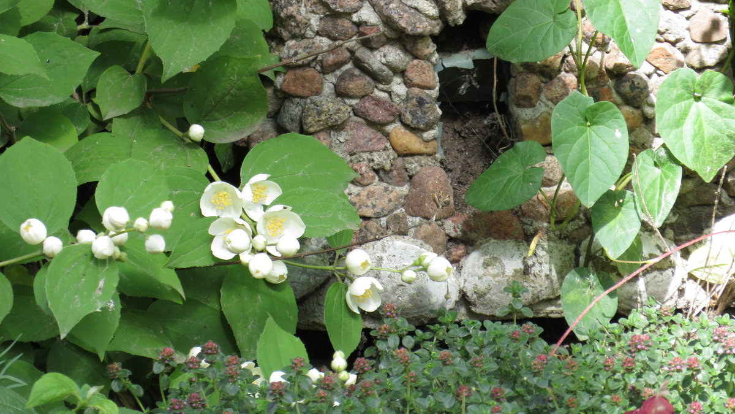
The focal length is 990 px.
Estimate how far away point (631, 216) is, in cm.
78.7
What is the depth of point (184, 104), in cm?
73.6
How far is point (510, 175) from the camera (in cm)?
79.7
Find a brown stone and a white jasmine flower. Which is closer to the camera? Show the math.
Brown stone: at (430, 194), depth ≈ 83.9 cm
White jasmine flower: at (258, 195), depth ≈ 69.0 cm
Compare the depths: 69.0 < 83.9
Closer: white jasmine flower
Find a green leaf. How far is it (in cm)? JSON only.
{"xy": [297, 164], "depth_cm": 71.5}
